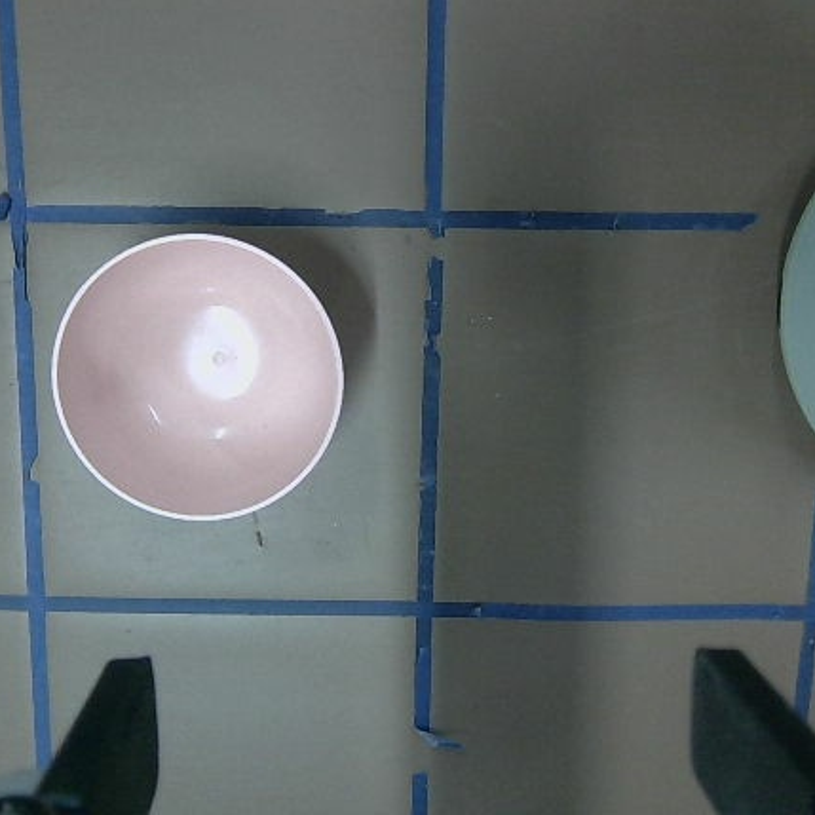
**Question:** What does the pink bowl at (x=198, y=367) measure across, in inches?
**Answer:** 5.9 in

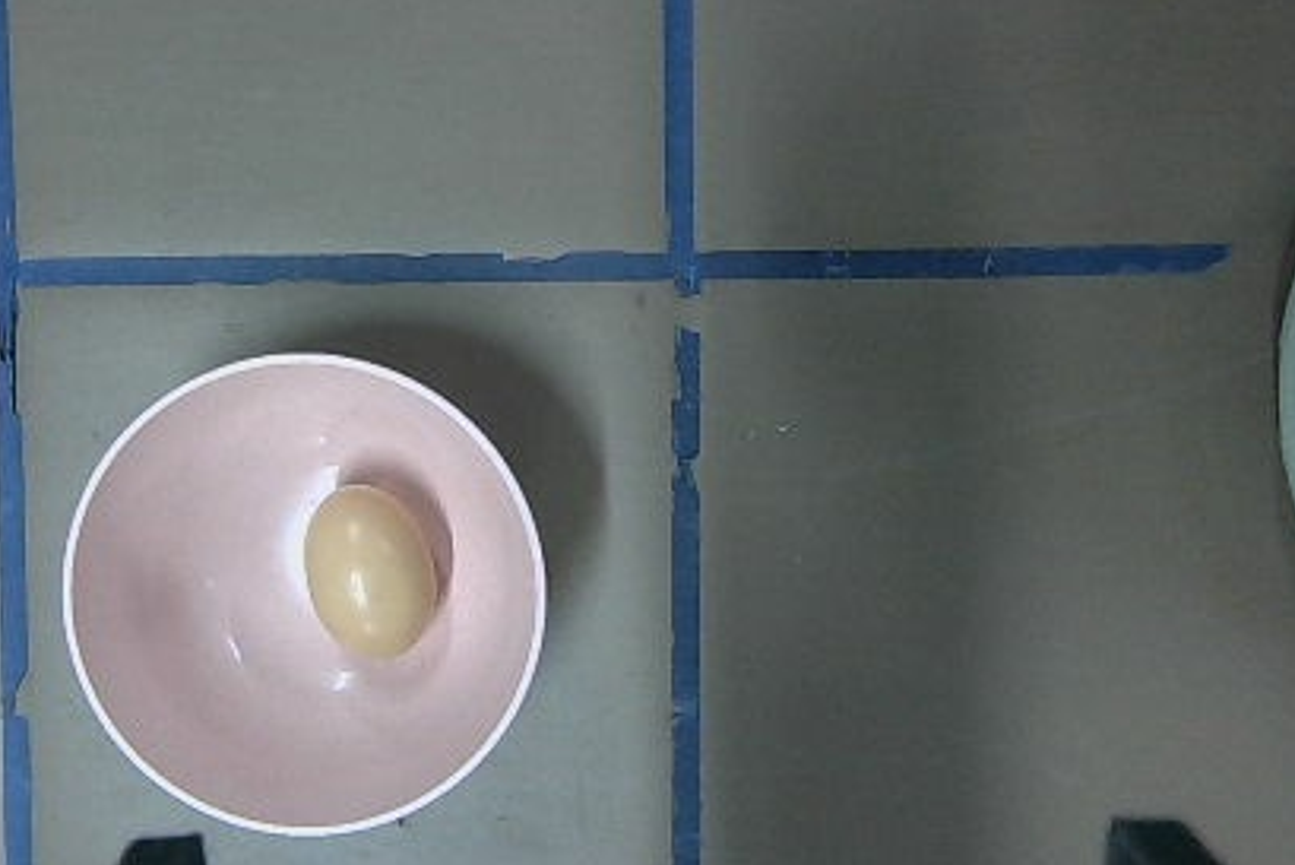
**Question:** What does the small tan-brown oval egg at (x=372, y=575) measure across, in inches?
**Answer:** 1.6 in

